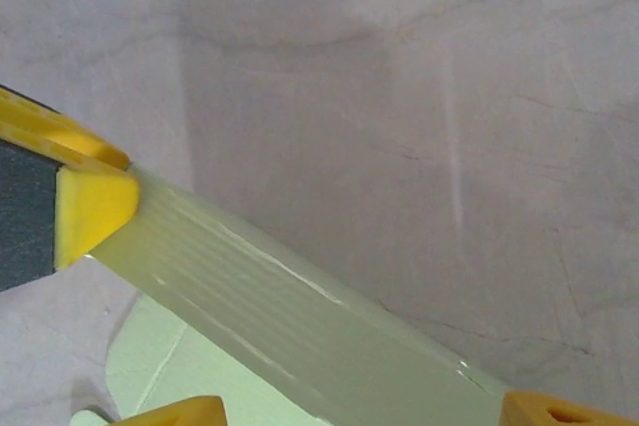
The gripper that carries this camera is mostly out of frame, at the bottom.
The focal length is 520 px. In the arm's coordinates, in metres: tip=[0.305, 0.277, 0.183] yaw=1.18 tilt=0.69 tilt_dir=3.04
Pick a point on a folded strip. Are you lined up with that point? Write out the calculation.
Folded strip: at (333, 352)
Going straight down, the gripper lands at: (410, 385)
Error right in the image ≈ -0.024 m
Error up in the image ≈ 0.009 m
Image right, in the arm's axes = (cos(yaw), sin(yaw)) = (cos(1.18), sin(1.18)) = (0.381, 0.925)
Image up, in the arm's axes = (-sin(yaw), cos(yaw)) = (-0.925, 0.381)
Move = error right * image right + error up * image up = -0.024 * (0.381, 0.925) + 0.009 * (-0.925, 0.381) = (-0.017, -0.019) m
Target = tip + move = (0.305, 0.277) + (-0.017, -0.019) = (0.288, 0.258) m
Distance to move = sqrt((-0.017)^2 + (-0.019)^2) = 0.025 m
Lined up (within 0.02 m)? 0.025 >= 0.02, so no
